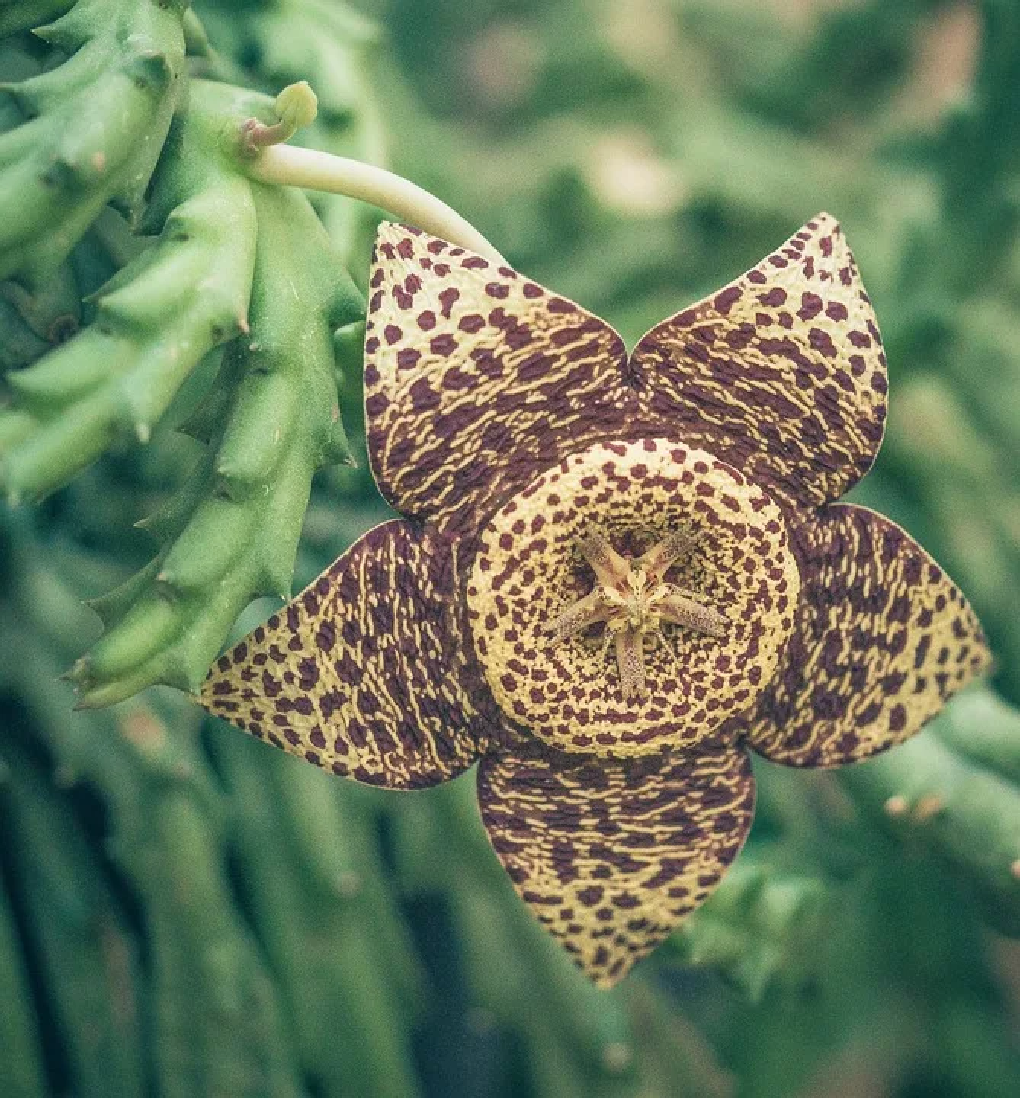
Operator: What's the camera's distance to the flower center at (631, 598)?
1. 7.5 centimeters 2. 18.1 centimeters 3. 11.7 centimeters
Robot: 2
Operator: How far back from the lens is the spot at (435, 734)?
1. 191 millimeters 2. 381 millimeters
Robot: 1
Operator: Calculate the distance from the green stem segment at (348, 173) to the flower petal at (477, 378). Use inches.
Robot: 0.8 inches
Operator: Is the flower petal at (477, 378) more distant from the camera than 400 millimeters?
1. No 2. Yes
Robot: 1
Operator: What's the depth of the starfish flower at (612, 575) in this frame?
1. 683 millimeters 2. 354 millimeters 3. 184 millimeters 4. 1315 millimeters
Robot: 3
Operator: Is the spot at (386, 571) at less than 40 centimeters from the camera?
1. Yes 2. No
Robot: 1
